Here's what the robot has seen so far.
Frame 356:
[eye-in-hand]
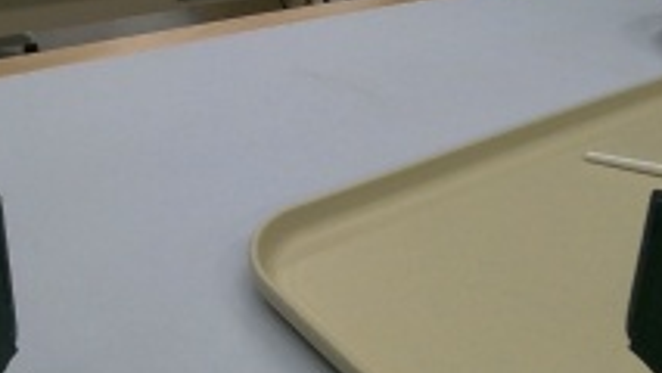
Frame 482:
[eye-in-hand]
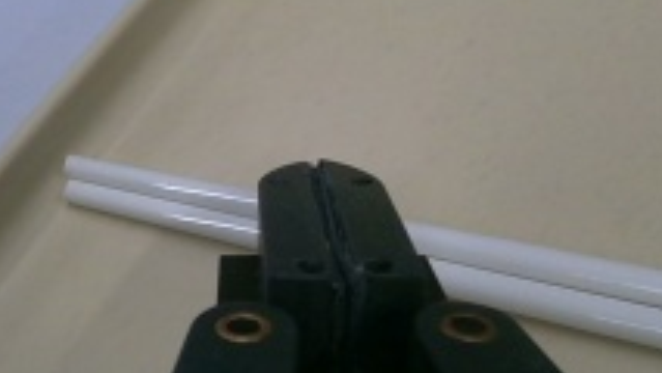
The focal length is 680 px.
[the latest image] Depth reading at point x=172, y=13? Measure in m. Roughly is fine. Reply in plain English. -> Measured from the camera, point x=172, y=13 is 0.13m away.
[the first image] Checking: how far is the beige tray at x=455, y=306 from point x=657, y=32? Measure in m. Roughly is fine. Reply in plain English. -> In the real scene, the beige tray at x=455, y=306 and point x=657, y=32 are separated by 0.40m, point to point.
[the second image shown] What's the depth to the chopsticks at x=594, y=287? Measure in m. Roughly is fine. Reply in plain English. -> The camera sees the chopsticks at x=594, y=287 at a depth of 0.12m.
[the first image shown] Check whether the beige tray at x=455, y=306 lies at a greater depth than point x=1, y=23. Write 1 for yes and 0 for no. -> 0
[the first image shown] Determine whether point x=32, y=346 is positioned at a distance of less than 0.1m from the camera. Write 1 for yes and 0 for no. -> 0
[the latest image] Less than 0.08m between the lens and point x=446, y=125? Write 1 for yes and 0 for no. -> 0
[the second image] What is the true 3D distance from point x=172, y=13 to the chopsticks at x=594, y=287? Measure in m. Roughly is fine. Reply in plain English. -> The distance of point x=172, y=13 from the chopsticks at x=594, y=287 is about 0.09m.
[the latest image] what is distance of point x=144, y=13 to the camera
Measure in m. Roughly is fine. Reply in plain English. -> The estimated depth of point x=144, y=13 from the camera is 0.12m.
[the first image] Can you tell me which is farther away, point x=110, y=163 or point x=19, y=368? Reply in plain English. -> Looking at point x=110, y=163 and point x=19, y=368, the one further back is point x=110, y=163.
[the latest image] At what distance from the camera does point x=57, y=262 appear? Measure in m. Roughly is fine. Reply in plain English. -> From the lens, point x=57, y=262 is about 0.11m away.
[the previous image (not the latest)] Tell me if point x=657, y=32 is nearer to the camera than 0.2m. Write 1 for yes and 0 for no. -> 0
